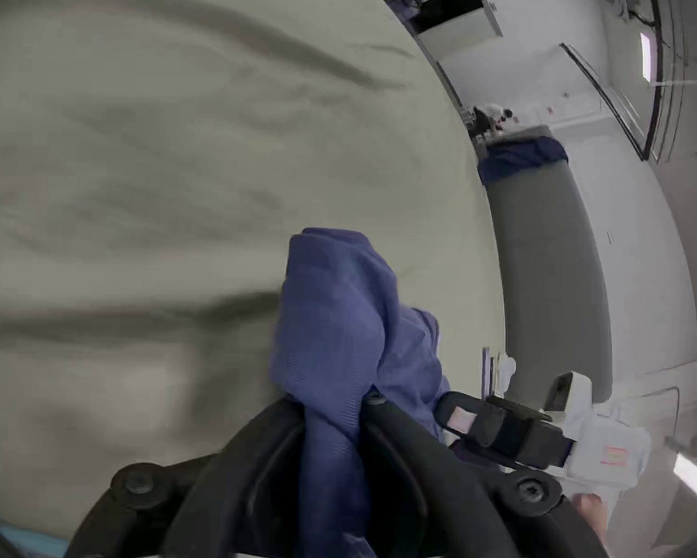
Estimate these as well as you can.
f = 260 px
I'd like the distance from the camera to point column 363, row 62. Answer in cm. Roughly 31.1 cm.
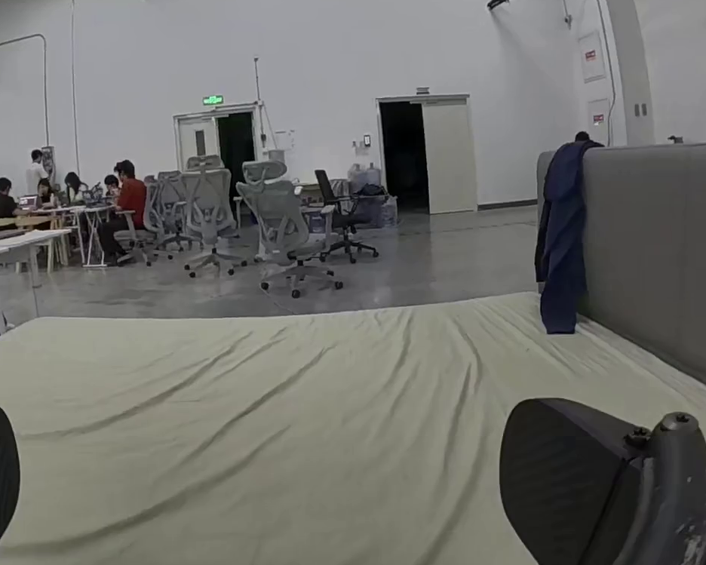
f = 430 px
I'd like the distance from the camera to point column 236, row 362. Answer in cm. Roughly 114.2 cm.
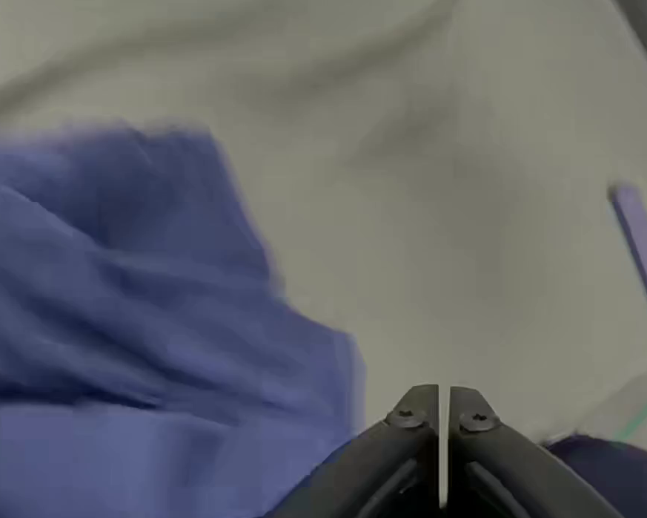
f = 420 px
I'd like the distance from the camera to point column 248, row 384. Answer in cm. Roughly 18.4 cm.
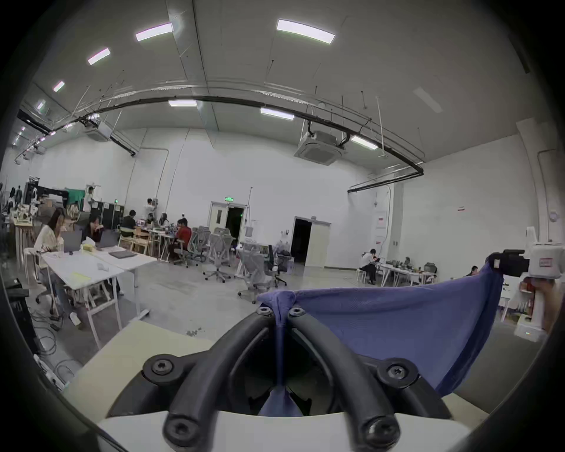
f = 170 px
I'd like the distance from the camera to point column 368, row 91. Answer in cm. Roughly 314.2 cm.
